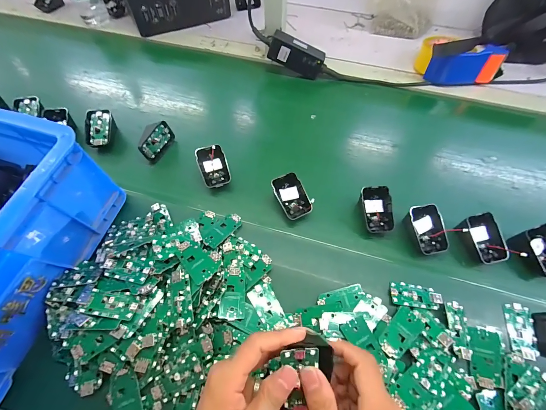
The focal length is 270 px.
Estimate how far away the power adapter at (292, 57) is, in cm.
55.6
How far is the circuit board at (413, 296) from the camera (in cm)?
35.5
